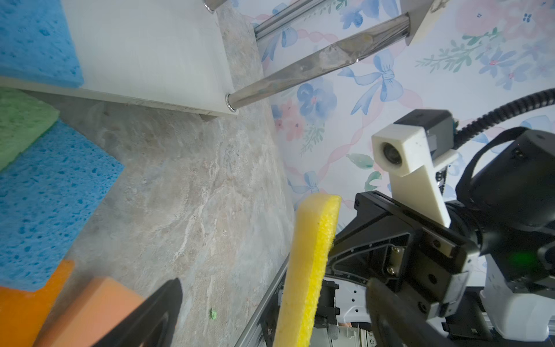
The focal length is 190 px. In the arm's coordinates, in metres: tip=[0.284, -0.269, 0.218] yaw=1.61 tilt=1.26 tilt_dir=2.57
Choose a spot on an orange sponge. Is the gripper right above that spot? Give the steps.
Orange sponge: pixel (107, 301)
Going straight down, the gripper lands at: (80, 283)
Error right in the picture ≈ 0.013 m
Error up in the picture ≈ -0.015 m
Picture right, in the arm's axes = (cos(yaw), sin(yaw)) = (cos(1.61), sin(1.61)) = (-0.039, 0.999)
Picture up, in the arm's axes = (-sin(yaw), cos(yaw)) = (-0.999, -0.039)
Move = error right × picture right + error up × picture up = 0.013 × (-0.039, 0.999) + (-0.015) × (-0.999, -0.039) = (0.014, 0.014) m
New position = tip + move = (0.284, -0.269) + (0.014, 0.014) = (0.298, -0.255) m
Distance to move = √(0.014² + 0.014²) = 0.01980 m
Lined up (within 0.02 m)? 0.01980 < 0.02, so yes
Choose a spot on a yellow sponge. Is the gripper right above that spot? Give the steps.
Yellow sponge: pixel (311, 268)
Going straight down, the gripper lands at: (80, 283)
Error right in the picture ≈ 0.021 m
Error up in the picture ≈ 0.009 m
Picture right, in the arm's axes = (cos(yaw), sin(yaw)) = (cos(1.61), sin(1.61)) = (-0.039, 0.999)
Picture up, in the arm's axes = (-sin(yaw), cos(yaw)) = (-0.999, -0.039)
Move = error right × picture right + error up × picture up = 0.021 × (-0.039, 0.999) + 0.009 × (-0.999, -0.039) = (-0.010, 0.021) m
New position = tip + move = (0.284, -0.269) + (-0.010, 0.021) = (0.274, -0.248) m
Distance to move = √((-0.010)² + 0.021²) = 0.023 m
Lined up (within 0.02 m)? 0.023 ≥ 0.02, so no
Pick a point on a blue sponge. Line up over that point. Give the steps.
Blue sponge: pixel (56, 182)
Going straight down, the gripper lands at: (80, 283)
Error right in the picture ≈ -0.049 m
Error up in the picture ≈ 0.074 m
Picture right, in the arm's axes = (cos(yaw), sin(yaw)) = (cos(1.61), sin(1.61)) = (-0.039, 0.999)
Picture up, in the arm's axes = (-sin(yaw), cos(yaw)) = (-0.999, -0.039)
Move = error right × picture right + error up × picture up = -0.049 × (-0.039, 0.999) + 0.074 × (-0.999, -0.039) = (-0.072, -0.052) m
New position = tip + move = (0.284, -0.269) + (-0.072, -0.052) = (0.212, -0.321) m
Distance to move = √((-0.072)² + (-0.052)²) = 0.089 m
Already lined up (within 0.02 m)? 0.089 ≥ 0.02, so no
